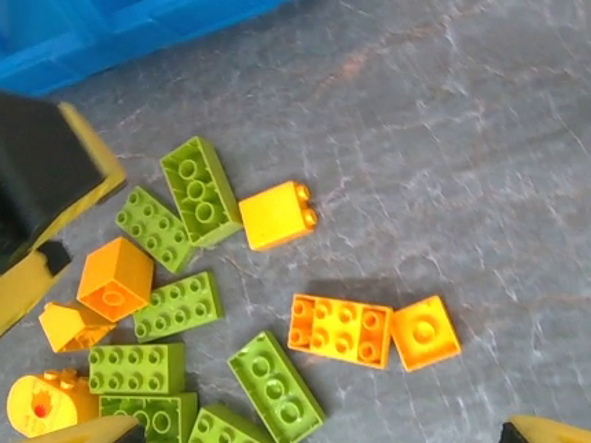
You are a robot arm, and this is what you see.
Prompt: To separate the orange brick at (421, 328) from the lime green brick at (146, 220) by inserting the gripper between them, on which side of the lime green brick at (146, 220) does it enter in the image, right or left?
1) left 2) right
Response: 2

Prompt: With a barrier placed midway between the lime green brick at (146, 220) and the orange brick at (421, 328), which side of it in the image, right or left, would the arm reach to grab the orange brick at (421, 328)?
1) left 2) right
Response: 2

